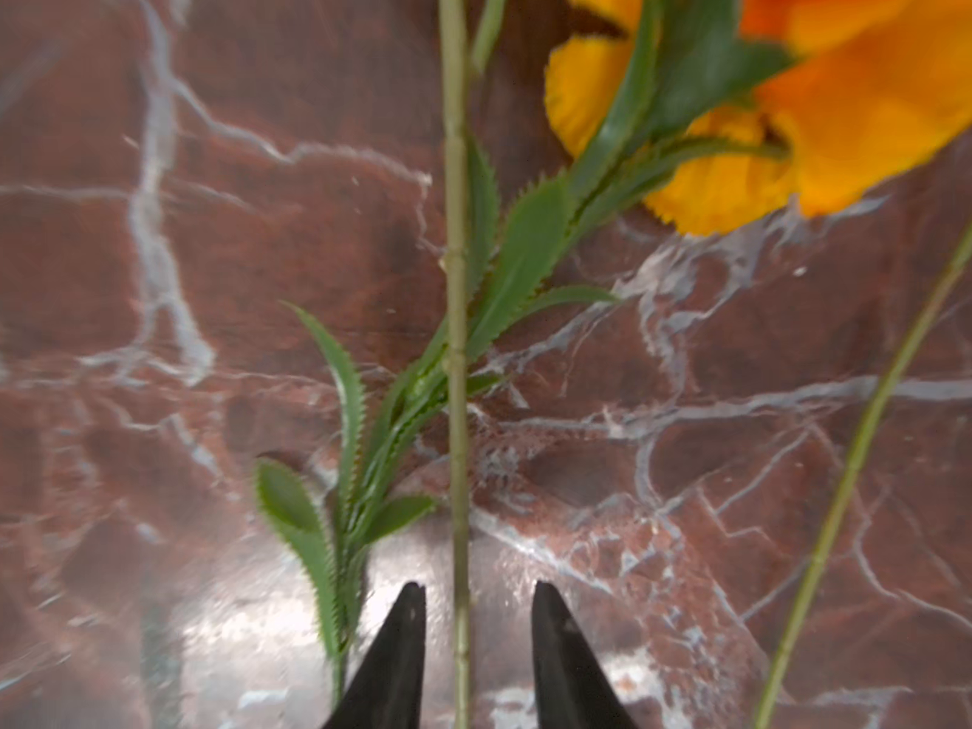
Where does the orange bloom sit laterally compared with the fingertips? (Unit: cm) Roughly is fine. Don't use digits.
right: six centimetres
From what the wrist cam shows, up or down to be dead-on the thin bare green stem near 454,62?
up
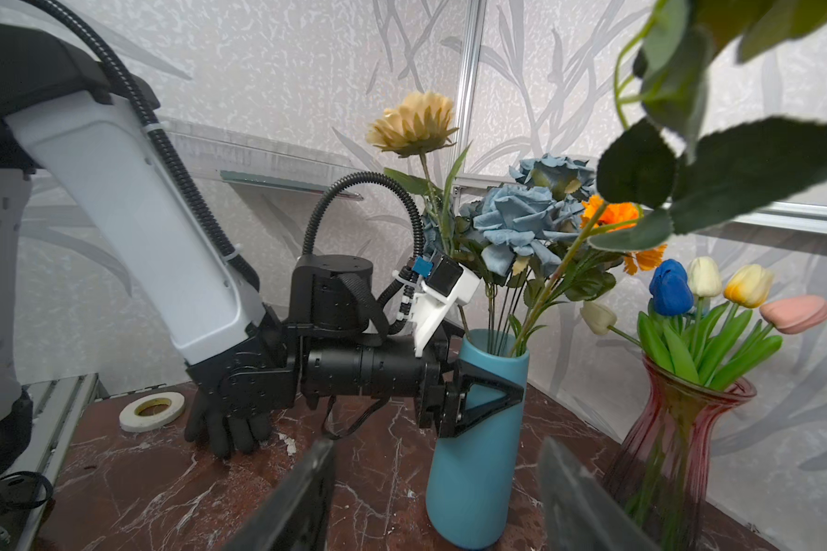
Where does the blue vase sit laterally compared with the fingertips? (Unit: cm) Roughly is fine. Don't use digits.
right: four centimetres
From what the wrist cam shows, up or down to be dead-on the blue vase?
down
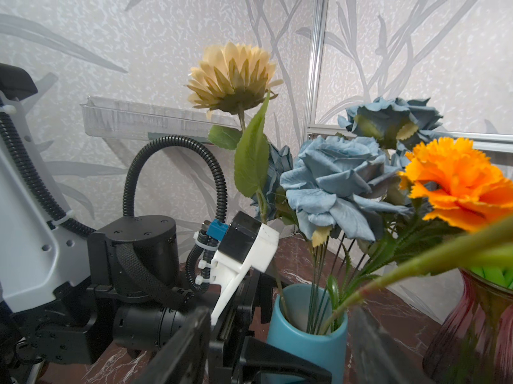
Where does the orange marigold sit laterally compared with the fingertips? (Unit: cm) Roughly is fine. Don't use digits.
right: ten centimetres
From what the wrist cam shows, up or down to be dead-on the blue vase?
down
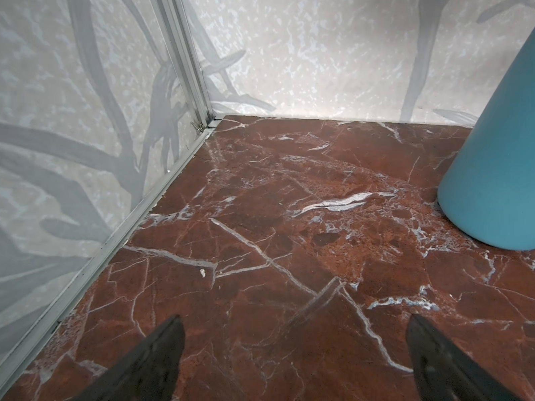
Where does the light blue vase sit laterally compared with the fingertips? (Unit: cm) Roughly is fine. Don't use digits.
right: eighteen centimetres
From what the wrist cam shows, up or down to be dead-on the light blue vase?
up
